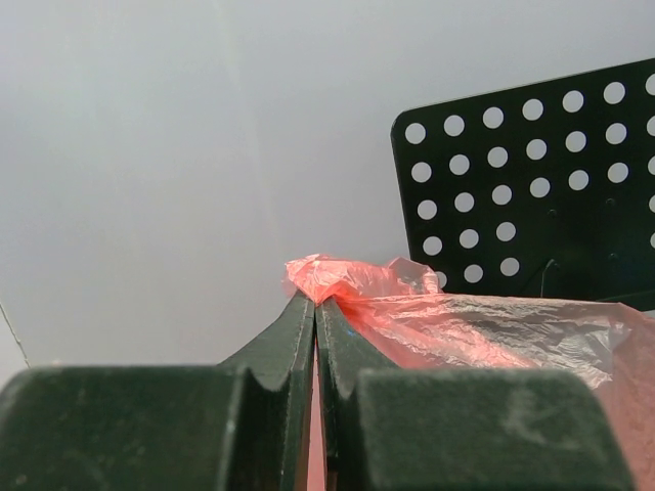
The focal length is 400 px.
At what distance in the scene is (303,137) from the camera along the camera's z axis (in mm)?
570

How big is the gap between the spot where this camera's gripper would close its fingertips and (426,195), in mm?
338

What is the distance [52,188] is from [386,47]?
49.5 cm

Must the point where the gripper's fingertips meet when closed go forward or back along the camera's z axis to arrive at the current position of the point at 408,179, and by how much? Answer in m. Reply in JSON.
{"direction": "forward", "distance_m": 0.303}

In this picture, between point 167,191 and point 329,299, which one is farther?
point 167,191

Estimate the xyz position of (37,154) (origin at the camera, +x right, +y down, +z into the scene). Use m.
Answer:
(-0.378, -0.126, 0.532)

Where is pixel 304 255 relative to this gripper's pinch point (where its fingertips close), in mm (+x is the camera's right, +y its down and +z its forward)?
(-21, -9, 457)

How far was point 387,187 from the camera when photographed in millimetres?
597

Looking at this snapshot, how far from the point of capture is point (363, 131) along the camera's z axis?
576 mm

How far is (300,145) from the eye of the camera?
57.2cm

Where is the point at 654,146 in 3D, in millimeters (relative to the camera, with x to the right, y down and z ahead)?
(367, -112, 435)

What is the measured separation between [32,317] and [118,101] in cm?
32.8

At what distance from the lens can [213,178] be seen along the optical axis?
0.567 meters

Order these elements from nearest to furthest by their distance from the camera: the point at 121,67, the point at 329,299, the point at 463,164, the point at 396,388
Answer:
1. the point at 396,388
2. the point at 329,299
3. the point at 463,164
4. the point at 121,67

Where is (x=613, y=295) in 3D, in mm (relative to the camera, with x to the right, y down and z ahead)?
(345, 54, 465)

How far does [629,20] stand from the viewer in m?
0.571

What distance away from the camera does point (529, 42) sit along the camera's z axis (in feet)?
1.873

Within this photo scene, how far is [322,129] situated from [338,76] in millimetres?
75

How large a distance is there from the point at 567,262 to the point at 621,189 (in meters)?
0.098

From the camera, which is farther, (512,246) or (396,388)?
(512,246)

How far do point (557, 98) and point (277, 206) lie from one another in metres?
0.368

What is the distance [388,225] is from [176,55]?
1.243ft

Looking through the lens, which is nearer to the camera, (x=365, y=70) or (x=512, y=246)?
(x=512, y=246)

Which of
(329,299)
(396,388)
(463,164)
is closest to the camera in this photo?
(396,388)

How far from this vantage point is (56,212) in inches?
21.42

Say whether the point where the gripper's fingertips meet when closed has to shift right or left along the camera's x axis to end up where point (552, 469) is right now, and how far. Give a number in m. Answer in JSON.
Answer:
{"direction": "right", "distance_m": 0.018}

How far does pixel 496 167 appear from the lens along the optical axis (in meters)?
0.445
